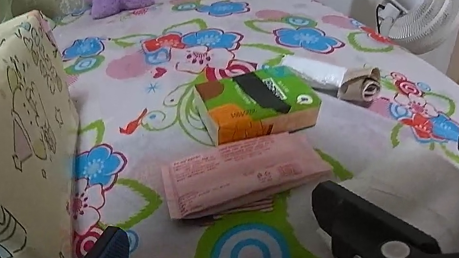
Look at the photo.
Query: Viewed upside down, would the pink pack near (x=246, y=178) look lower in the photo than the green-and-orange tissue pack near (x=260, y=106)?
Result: No.
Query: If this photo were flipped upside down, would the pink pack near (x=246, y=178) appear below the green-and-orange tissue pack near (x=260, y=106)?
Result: No.
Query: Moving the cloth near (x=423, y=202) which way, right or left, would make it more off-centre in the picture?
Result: Right.
